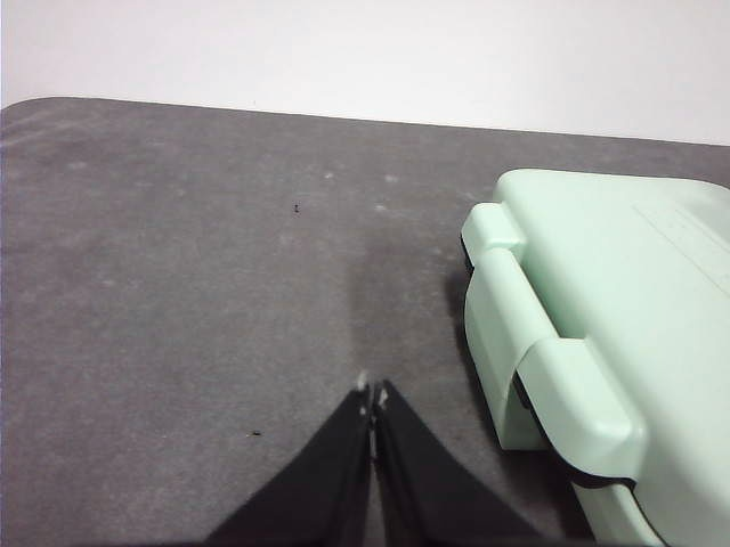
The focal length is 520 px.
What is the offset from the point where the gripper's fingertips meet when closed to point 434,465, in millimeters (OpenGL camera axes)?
(9, -1, 41)

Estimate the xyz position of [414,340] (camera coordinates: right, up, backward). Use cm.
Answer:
(2.5, -4.1, -32.0)

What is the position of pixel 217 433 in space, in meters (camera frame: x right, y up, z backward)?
(-0.075, -0.077, -0.249)

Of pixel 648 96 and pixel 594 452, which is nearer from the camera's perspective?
pixel 594 452

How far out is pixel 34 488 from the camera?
0.712 ft

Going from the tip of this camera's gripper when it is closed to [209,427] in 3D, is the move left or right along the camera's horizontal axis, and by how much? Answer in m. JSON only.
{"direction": "left", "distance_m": 0.080}

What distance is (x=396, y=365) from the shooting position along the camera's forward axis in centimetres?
30.0

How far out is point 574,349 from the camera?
0.669 feet

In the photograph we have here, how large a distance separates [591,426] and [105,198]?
0.406 meters

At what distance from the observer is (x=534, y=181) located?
322 mm

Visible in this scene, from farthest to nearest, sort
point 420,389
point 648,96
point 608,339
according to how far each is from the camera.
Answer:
point 648,96 → point 420,389 → point 608,339

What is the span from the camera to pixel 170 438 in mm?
244

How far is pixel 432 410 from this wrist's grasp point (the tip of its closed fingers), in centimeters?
15.9

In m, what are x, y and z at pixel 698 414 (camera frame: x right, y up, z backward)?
(0.105, -0.045, -0.168)

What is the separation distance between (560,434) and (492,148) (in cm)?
50.8

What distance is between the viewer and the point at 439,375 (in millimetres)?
296

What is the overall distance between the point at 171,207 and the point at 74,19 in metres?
0.334

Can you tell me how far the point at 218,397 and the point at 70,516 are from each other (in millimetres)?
80

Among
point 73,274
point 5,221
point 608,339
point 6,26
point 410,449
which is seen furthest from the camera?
point 6,26

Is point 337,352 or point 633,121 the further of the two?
point 633,121

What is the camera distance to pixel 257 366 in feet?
0.946

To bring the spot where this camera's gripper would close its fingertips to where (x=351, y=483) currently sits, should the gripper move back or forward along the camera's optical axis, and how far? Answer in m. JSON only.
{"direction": "back", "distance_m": 0.036}

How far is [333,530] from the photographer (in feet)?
0.245

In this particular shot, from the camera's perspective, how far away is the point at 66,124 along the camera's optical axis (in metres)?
0.564

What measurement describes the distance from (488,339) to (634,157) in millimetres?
521

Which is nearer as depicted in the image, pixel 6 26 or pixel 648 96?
pixel 6 26

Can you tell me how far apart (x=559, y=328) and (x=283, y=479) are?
179mm
